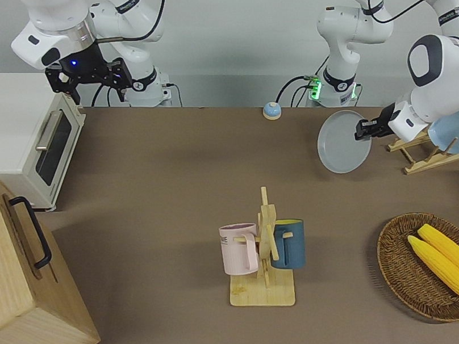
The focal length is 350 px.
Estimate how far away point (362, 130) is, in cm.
91.1
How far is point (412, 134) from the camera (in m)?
0.794
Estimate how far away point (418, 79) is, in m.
0.759
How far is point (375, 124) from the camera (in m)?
0.895
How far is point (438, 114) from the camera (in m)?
0.764
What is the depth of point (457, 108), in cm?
72.9
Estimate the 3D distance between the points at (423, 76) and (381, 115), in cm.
15.0
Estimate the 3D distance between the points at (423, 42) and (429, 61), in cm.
5.1
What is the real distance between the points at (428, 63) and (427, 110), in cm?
10.1
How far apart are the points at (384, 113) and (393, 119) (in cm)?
8.0
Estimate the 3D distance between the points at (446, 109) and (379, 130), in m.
0.191
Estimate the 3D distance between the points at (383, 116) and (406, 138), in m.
0.102
